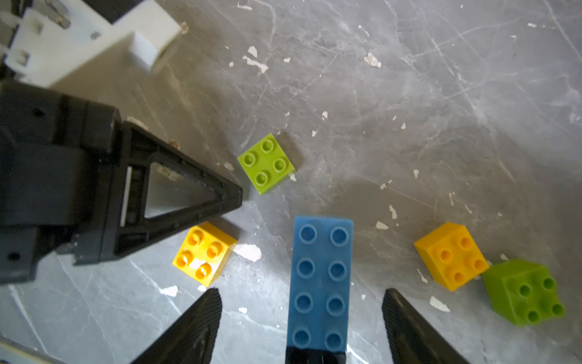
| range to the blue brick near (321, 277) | 0.093m |
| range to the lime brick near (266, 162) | 0.152m |
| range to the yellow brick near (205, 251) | 0.146m |
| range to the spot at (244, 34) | 0.181m |
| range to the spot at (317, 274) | 0.093m |
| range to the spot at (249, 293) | 0.166m |
